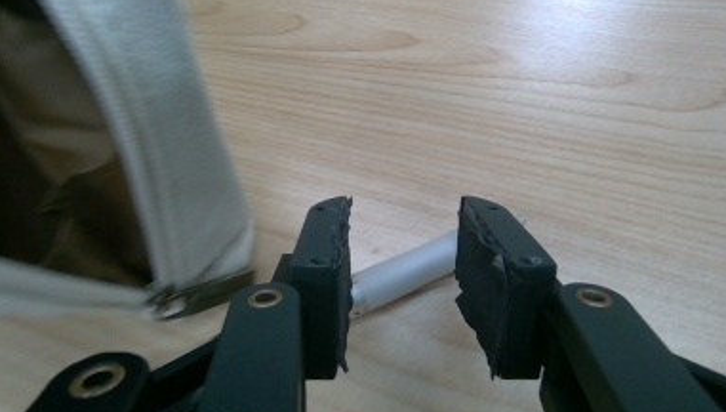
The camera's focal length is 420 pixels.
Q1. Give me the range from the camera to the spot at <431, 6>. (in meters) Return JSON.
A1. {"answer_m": 0.179}

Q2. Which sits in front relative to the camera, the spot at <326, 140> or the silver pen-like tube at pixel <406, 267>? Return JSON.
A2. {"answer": "silver pen-like tube at pixel <406, 267>"}

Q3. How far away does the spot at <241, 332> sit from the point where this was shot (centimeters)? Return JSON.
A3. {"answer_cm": 6.1}

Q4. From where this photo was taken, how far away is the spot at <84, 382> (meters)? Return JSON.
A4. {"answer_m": 0.054}

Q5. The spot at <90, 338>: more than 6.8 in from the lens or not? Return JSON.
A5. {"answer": false}

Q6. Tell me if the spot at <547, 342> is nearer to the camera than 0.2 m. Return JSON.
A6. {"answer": true}

